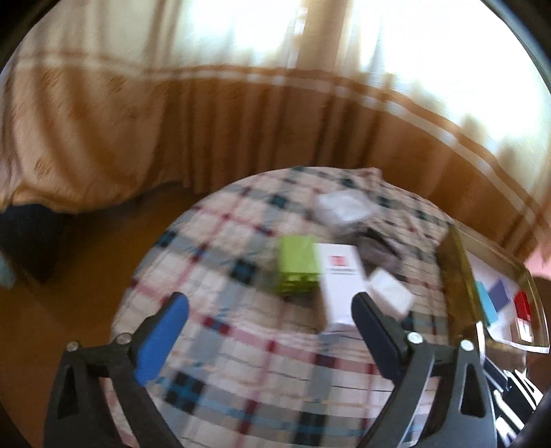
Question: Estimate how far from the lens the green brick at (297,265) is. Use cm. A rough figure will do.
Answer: About 15 cm.

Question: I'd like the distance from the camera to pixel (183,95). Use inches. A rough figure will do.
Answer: About 32 in.

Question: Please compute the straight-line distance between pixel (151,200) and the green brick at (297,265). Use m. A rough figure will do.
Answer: About 1.23 m.

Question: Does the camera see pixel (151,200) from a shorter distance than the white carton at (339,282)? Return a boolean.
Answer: False

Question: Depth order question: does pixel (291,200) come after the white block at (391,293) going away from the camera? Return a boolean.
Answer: True

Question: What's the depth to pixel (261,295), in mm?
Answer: About 159 mm.

